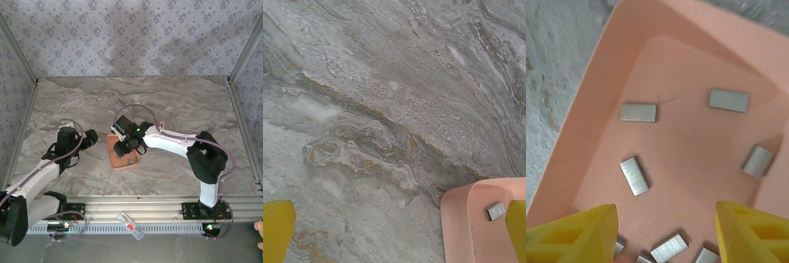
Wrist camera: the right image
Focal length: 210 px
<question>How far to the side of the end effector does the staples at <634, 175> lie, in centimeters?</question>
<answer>My estimate is 2.2 centimeters left.</answer>
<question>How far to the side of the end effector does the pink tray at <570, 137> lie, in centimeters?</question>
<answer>My estimate is 5.7 centimeters left.</answer>
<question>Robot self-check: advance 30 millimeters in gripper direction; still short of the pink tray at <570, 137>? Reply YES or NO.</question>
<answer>YES</answer>
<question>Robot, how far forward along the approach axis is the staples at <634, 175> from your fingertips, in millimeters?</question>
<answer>The staples at <634, 175> is 56 millimeters ahead.</answer>
